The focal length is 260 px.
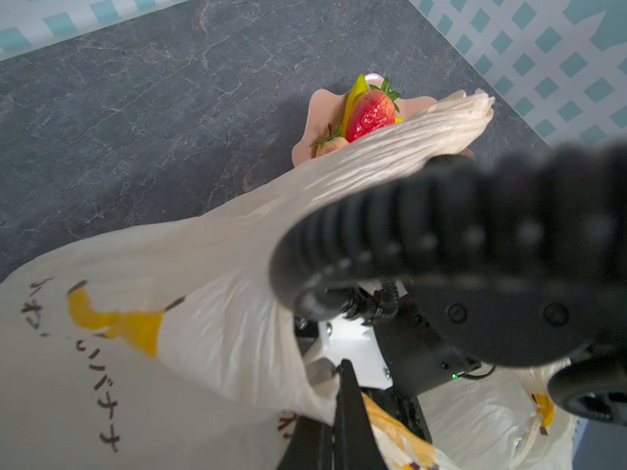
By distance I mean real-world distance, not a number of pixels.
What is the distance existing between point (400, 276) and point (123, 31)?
1.755 ft

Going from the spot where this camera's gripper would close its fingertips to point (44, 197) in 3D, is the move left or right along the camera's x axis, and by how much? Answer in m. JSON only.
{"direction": "left", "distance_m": 0.307}

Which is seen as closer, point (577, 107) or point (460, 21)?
point (577, 107)

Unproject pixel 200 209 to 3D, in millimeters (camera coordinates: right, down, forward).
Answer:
(-142, -30, 340)

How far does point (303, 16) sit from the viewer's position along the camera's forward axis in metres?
0.472

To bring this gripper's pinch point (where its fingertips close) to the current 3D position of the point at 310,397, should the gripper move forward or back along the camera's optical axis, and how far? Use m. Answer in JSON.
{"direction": "back", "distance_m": 0.022}

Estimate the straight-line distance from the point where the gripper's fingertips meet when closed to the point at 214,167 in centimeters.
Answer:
32.4

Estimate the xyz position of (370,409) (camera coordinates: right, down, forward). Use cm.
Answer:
(2.1, 5.8, 9.4)

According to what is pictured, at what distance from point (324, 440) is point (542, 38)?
0.689 metres

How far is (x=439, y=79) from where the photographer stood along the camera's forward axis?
49.2 centimetres

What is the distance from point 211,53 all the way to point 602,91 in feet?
2.189

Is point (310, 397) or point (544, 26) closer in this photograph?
point (310, 397)

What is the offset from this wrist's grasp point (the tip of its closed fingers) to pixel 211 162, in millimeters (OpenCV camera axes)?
(-141, -139, 264)

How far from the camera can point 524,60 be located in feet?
1.593

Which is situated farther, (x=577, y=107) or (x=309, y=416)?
(x=577, y=107)

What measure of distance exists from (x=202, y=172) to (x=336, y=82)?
0.262 metres

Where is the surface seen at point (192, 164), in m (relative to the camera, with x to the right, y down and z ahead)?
(-0.158, -0.087, 0.354)

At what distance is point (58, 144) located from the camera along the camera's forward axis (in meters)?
0.333

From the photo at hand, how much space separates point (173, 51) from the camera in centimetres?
40.0

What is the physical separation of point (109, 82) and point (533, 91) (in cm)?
73.4

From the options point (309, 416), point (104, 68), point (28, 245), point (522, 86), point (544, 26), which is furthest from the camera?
point (522, 86)

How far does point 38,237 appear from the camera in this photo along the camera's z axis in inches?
11.88

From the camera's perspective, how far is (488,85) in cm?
51.5

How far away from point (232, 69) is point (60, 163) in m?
0.251

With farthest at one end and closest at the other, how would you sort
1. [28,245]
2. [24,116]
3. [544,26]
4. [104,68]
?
[544,26]
[104,68]
[24,116]
[28,245]

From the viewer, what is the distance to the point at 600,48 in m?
0.404

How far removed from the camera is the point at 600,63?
1.351 ft
